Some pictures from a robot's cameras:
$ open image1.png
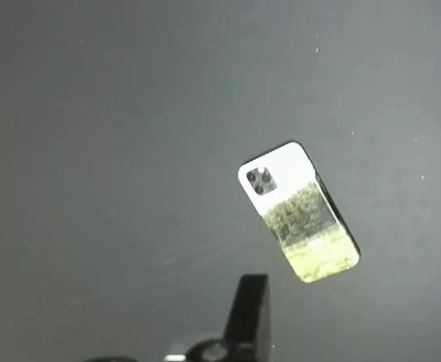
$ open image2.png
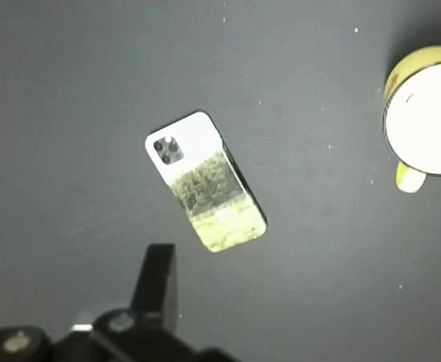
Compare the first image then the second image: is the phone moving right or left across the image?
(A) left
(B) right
(A) left
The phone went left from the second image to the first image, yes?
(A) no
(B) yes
(A) no
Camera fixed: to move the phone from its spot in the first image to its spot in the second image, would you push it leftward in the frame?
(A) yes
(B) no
(A) yes
